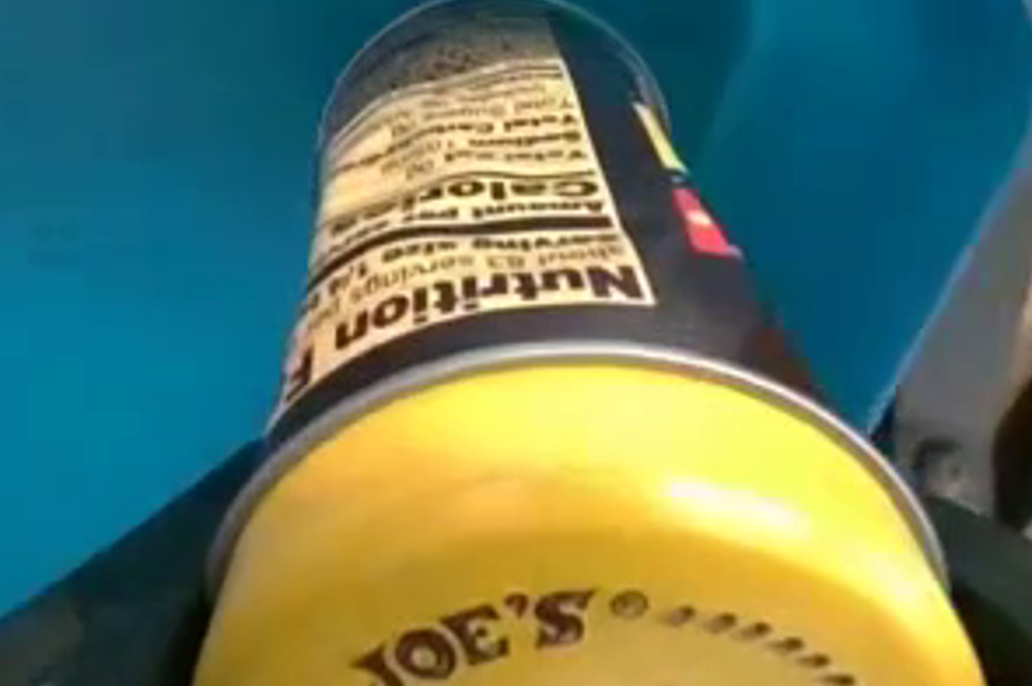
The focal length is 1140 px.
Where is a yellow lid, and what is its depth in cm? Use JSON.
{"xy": [585, 684], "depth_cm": 6.3}
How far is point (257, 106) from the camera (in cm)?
19.0
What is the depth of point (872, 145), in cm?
15.7
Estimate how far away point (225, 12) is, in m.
0.182
